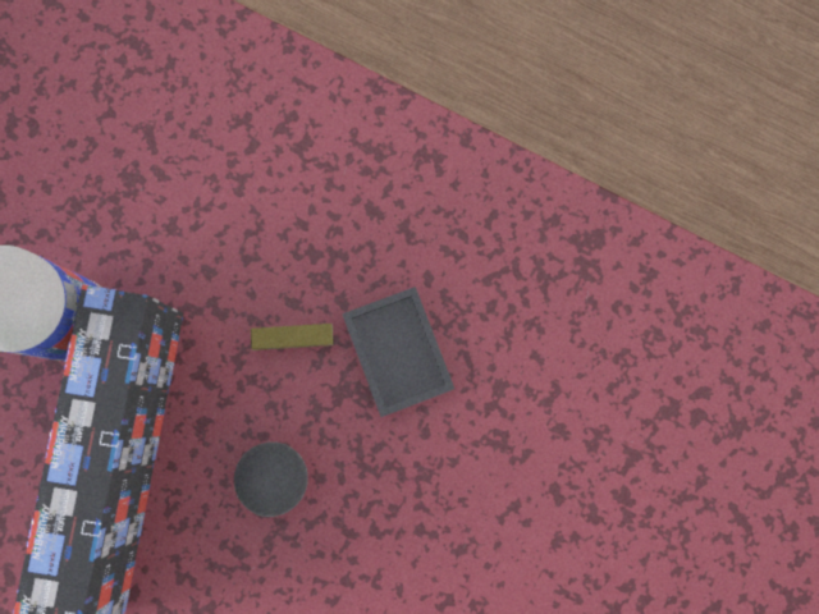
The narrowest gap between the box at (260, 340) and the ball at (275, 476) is 7.5 centimetres.
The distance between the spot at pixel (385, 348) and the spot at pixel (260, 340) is 10.1 centimetres.
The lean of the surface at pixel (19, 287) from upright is 28°.
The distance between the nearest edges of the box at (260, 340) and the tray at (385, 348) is 1.1 centimetres.
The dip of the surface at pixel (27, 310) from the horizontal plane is 62°.
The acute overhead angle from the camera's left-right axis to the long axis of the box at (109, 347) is 81°.
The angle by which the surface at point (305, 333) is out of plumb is 89°.
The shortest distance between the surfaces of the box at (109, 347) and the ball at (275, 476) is 6.9 centimetres.
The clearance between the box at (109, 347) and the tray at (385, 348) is 12.9 centimetres.
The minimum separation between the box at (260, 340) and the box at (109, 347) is 5.8 centimetres.
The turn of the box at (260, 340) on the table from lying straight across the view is 4°.
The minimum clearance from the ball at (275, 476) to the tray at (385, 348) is 6.9 centimetres.
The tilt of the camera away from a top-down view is 7°.
